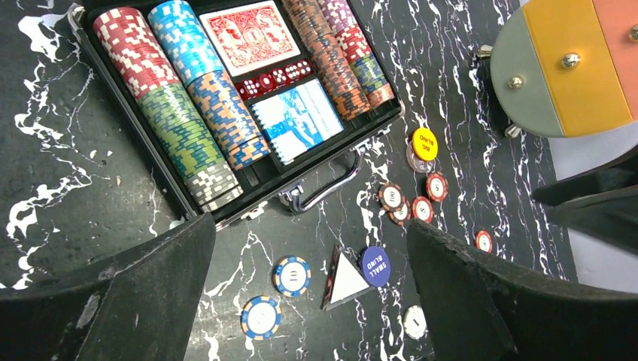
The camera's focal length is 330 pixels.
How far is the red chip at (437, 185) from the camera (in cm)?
46.7
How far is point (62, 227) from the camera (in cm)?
24.7
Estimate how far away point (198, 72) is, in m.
0.277
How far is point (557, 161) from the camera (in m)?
0.704
